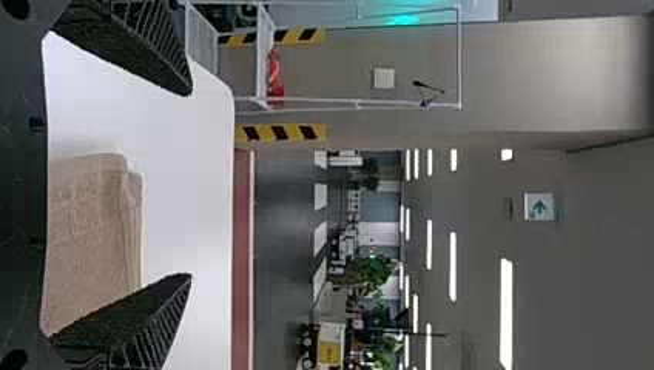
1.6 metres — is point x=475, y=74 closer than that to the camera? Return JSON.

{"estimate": false}

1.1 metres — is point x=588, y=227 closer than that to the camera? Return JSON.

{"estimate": false}

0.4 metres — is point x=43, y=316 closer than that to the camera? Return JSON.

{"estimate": true}

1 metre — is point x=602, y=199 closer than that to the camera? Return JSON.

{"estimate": false}

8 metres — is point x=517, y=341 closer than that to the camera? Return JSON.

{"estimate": true}

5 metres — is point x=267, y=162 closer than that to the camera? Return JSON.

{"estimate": true}

